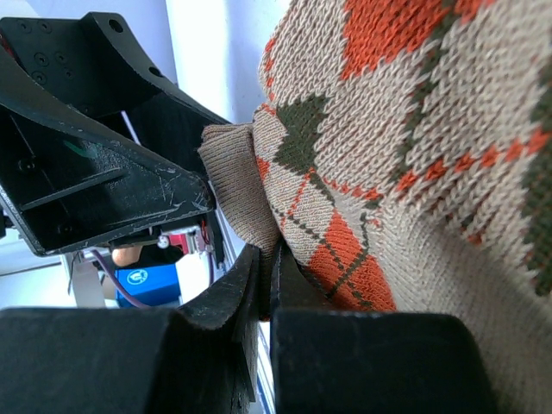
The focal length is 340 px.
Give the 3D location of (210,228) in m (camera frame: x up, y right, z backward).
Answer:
(-0.029, -0.089, -0.415)

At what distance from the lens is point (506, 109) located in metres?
0.04

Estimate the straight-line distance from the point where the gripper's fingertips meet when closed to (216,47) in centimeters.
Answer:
15.7

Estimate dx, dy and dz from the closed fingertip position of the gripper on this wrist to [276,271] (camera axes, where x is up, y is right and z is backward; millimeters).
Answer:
(-2, 3, 45)

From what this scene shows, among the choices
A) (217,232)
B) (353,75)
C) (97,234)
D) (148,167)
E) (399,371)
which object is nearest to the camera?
(399,371)

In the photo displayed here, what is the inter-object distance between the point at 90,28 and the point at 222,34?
7.1 cm

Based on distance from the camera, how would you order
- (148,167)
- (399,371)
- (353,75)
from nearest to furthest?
(399,371) < (353,75) < (148,167)

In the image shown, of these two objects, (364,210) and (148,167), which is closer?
(364,210)

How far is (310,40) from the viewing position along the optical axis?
0.202 feet

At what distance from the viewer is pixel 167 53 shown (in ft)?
2.00

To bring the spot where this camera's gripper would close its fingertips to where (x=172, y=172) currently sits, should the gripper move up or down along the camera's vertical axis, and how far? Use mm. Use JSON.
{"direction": "up", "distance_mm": 30}

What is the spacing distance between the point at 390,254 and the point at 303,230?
4.6 cm

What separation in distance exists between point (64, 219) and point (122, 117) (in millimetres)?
67

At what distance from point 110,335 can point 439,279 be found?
5.0 centimetres

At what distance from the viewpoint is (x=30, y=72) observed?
0.16 m

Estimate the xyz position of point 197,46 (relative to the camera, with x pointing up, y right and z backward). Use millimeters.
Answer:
(146, -78, -308)

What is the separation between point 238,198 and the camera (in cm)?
13.5

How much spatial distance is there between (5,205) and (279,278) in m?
0.12

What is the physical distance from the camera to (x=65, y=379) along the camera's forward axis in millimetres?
30

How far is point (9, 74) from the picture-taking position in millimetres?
121

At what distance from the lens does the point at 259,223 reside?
0.14 m

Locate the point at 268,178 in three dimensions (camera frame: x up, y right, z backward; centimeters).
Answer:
(0.9, -0.5, -12.0)

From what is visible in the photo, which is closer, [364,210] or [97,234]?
[364,210]

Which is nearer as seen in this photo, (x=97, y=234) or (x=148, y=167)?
(x=148, y=167)

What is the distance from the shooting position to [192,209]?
12.7 cm

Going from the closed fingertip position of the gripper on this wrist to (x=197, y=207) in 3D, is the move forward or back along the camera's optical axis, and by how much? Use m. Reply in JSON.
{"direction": "back", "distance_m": 0.022}

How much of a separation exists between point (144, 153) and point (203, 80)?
21.4cm
